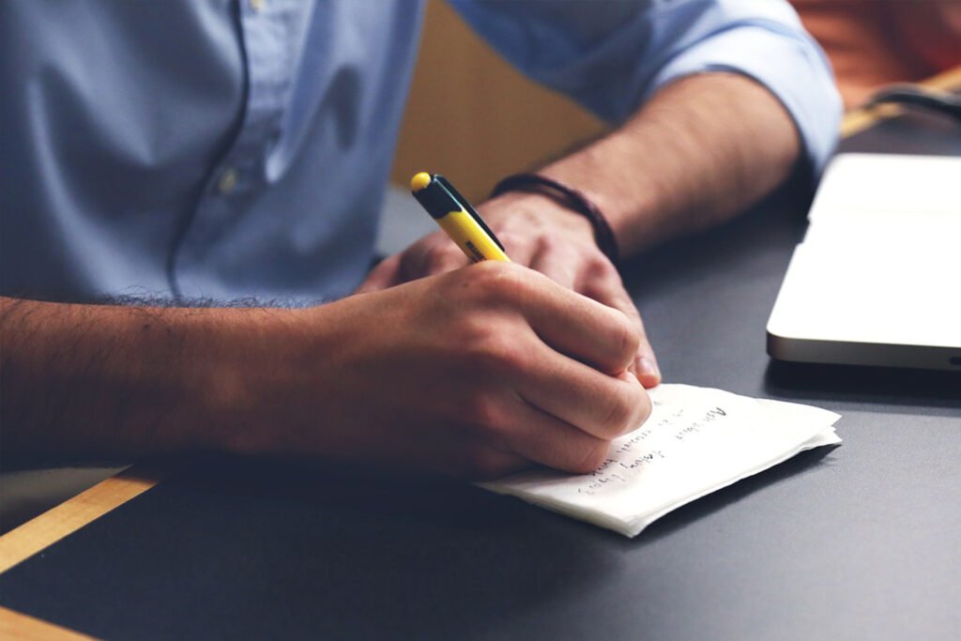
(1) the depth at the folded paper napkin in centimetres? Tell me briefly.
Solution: Somewhere near 57.2 centimeters.
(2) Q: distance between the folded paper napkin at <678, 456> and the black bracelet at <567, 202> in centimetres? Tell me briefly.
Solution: They're about 23.8 centimeters apart.
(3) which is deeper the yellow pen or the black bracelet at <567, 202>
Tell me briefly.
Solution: The black bracelet is deeper.
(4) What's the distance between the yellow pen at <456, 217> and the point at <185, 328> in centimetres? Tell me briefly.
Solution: I get 10.8 centimeters.
